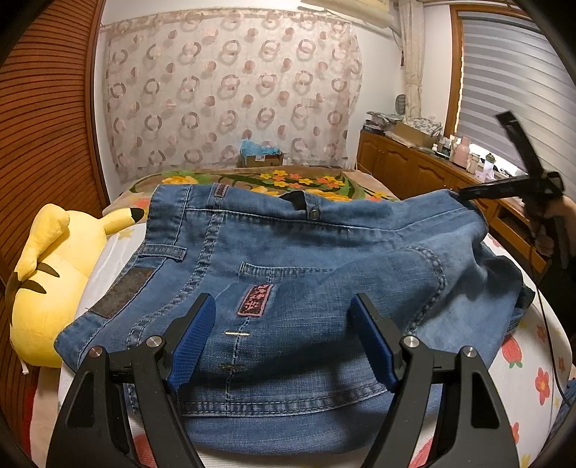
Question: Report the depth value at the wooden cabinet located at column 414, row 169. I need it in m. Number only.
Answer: 1.358

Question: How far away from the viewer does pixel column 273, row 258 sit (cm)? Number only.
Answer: 18.8

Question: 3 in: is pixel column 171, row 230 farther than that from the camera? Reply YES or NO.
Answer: YES.

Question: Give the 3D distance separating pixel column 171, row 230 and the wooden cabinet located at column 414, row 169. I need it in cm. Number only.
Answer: 166.6

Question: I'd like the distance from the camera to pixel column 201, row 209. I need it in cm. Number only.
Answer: 19.8

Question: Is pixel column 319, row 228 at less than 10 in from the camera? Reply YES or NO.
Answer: YES.

